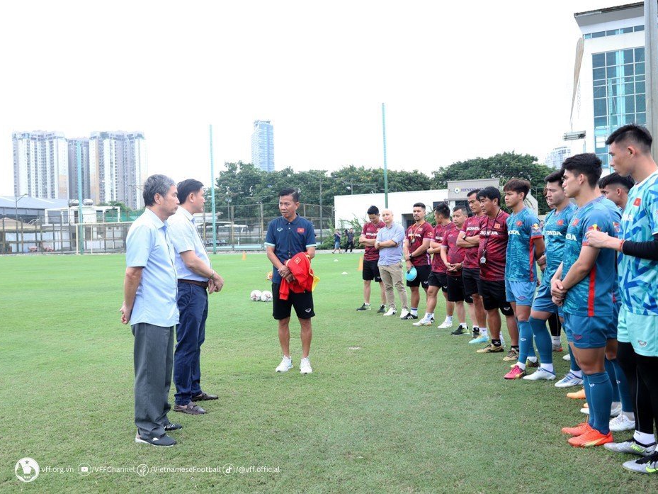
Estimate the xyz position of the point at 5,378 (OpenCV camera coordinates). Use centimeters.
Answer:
(-360, 146, 591)

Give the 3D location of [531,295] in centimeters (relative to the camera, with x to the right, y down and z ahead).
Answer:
(219, 53, 570)

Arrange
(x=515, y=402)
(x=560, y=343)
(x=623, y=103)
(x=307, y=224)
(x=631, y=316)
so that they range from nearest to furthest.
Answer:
(x=631, y=316)
(x=515, y=402)
(x=307, y=224)
(x=560, y=343)
(x=623, y=103)

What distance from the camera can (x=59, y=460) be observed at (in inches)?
146

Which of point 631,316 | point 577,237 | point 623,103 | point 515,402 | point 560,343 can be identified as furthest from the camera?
point 623,103

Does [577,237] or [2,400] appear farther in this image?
[2,400]

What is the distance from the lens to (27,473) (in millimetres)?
3509

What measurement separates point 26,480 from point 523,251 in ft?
16.2

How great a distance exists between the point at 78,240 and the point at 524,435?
169 feet

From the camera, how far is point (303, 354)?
233 inches

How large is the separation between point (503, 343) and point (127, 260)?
5352 mm

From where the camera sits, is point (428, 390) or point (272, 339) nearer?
point (428, 390)

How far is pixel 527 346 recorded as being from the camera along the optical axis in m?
5.70

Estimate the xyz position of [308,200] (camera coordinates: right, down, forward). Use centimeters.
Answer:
(-233, -522, 6004)

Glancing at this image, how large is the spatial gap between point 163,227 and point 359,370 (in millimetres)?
2858

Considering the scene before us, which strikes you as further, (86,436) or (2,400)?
(2,400)

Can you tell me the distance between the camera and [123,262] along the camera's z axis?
30602 mm

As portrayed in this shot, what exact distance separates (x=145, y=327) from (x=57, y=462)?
3.49ft

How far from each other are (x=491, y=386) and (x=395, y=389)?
0.98 meters

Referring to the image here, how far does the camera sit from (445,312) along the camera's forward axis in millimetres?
10427

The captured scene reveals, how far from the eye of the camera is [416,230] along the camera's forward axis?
9.72 metres

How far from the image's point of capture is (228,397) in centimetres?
513

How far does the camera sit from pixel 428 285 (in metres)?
9.12
